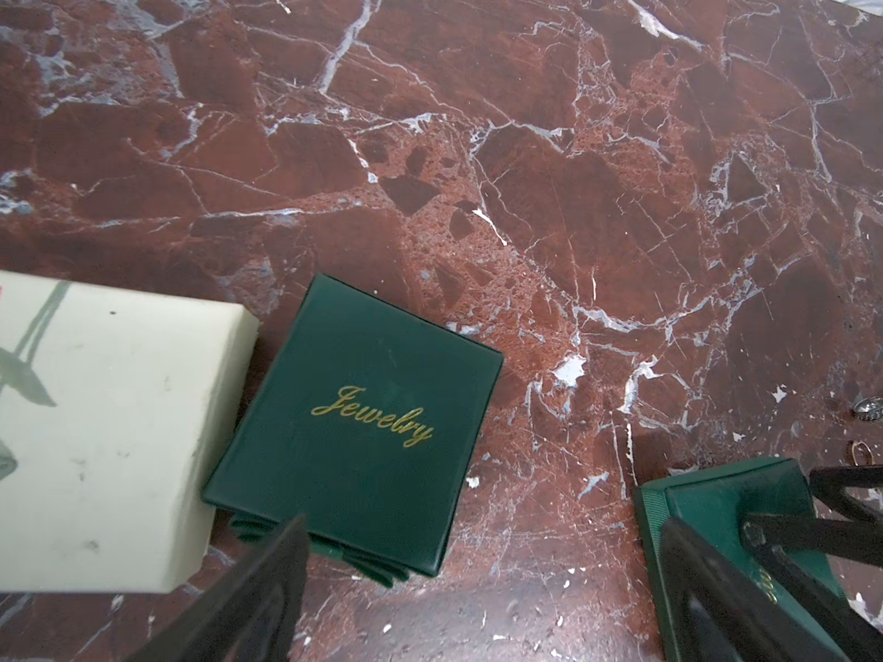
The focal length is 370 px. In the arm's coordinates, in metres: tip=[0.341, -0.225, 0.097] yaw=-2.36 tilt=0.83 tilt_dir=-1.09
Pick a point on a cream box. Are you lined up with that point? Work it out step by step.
Cream box: at (86, 430)
Where the gripper would land if it went straight down: (446, 512)
Gap right in the picture ≈ -0.115 m
Gap up in the picture ≈ 0.027 m
Picture right, in the arm's axes = (cos(yaw), sin(yaw)) = (cos(-2.36), sin(-2.36)) = (-0.710, -0.704)
Picture up, in the arm's axes = (-sin(yaw), cos(yaw)) = (0.704, -0.710)
Move = gap right × picture right + gap up × picture up = -0.115 × (-0.710, -0.704) + 0.027 × (0.704, -0.710) = (0.101, 0.062) m
Target = tip + move = (0.341, -0.225) + (0.101, 0.062) = (0.442, -0.163) m
Distance to move = √(0.101² + 0.062²) = 0.119 m
Lined up (within 0.02 m)? 0.119 ≥ 0.02, so no
